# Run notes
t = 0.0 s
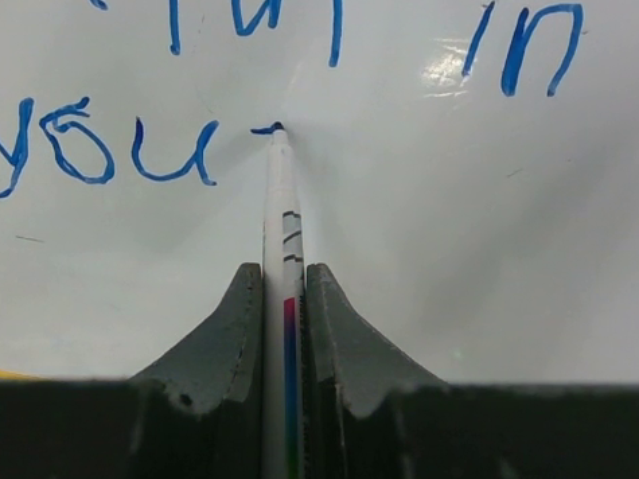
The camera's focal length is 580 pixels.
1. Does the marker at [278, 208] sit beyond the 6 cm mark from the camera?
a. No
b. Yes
b
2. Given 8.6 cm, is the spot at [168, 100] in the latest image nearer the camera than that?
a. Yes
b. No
b
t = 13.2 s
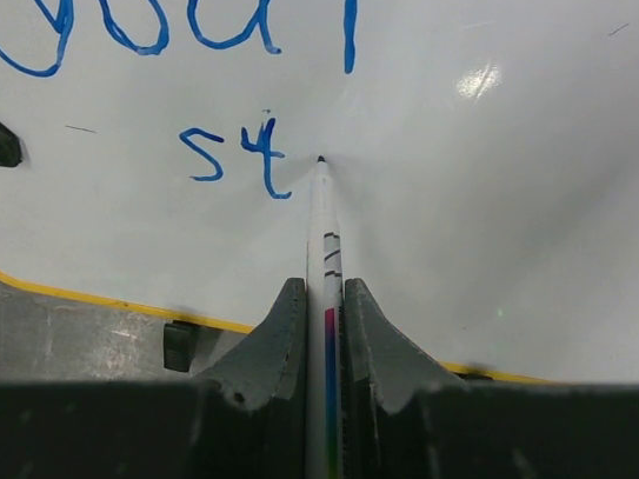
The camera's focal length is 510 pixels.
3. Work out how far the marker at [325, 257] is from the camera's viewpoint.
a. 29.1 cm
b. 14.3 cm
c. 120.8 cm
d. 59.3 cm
b
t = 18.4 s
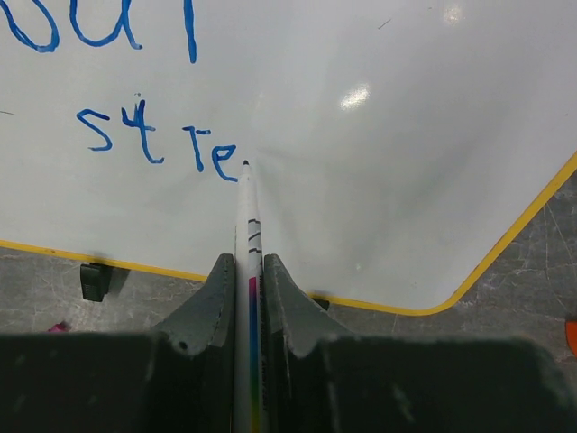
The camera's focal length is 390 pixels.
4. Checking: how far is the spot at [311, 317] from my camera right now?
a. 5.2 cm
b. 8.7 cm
b
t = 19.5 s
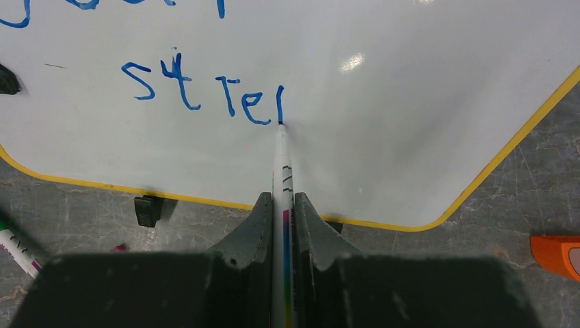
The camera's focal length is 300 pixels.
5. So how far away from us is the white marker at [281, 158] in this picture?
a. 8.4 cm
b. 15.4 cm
b
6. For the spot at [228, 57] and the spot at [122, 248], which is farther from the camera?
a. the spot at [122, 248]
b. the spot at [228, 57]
a
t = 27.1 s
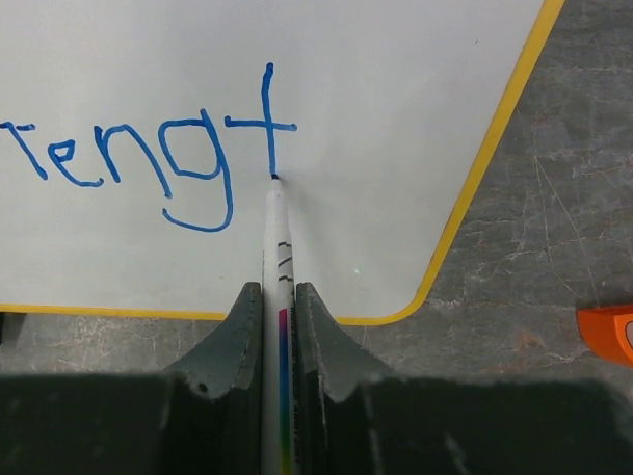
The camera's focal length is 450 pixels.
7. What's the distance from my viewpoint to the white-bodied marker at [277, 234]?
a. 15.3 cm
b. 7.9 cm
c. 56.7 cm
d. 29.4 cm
a
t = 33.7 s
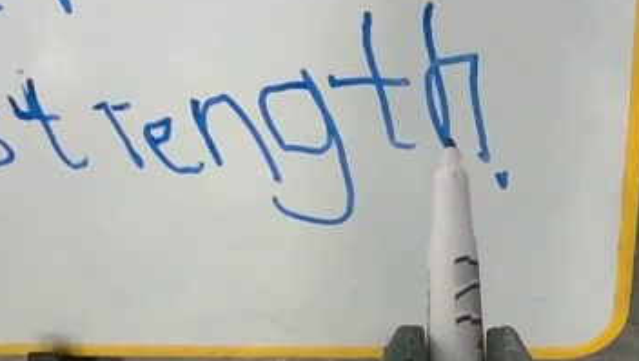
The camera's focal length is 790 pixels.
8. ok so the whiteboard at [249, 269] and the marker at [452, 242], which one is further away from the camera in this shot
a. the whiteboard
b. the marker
a
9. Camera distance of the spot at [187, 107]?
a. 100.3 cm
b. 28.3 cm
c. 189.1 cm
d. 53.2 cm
b
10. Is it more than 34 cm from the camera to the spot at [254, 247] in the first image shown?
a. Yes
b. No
b
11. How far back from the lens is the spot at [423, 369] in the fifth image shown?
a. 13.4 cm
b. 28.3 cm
b
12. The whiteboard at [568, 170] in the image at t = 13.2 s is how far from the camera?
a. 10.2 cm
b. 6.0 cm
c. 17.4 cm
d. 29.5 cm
c
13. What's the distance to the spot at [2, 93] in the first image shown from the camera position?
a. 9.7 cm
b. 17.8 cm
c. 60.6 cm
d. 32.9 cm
b
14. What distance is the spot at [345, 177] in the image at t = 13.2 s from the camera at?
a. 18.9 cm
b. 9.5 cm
a
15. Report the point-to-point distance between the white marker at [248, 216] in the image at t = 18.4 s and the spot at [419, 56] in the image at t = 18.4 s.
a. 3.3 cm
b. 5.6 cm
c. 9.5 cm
c
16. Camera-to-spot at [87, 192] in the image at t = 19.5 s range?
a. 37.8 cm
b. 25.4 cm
b
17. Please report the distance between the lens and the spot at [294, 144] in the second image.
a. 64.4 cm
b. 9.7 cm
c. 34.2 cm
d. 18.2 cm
d
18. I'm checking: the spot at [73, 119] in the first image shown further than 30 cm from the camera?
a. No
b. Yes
a
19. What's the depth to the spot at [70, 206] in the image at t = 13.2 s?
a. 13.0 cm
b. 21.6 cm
b
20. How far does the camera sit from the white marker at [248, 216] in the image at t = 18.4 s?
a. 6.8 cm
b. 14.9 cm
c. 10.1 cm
b
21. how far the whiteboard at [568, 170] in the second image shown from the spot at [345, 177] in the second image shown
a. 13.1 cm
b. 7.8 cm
b
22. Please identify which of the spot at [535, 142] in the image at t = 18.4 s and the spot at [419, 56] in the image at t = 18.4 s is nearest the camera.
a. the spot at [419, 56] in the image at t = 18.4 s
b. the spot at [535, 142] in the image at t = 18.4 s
a
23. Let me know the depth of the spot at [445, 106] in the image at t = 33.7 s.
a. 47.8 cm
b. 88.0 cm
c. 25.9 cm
c
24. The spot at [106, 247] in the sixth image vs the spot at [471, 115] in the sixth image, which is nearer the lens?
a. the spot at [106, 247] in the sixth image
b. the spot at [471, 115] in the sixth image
b
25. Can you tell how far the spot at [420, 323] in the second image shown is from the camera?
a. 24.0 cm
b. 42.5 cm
a
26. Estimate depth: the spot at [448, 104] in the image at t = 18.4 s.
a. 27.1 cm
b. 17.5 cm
b
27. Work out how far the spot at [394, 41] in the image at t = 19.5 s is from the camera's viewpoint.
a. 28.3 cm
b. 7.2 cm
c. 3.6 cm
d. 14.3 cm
d
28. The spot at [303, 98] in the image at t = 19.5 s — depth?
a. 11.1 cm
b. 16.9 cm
b
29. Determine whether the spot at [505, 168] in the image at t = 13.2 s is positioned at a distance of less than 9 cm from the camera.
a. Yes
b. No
b
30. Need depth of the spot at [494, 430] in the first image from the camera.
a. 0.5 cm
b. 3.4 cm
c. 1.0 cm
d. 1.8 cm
b
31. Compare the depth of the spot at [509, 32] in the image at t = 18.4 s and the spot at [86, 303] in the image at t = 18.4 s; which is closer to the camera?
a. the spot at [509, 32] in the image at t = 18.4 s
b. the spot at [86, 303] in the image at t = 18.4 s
a
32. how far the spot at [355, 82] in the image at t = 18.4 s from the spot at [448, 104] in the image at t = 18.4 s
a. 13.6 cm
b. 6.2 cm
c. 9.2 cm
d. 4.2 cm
d
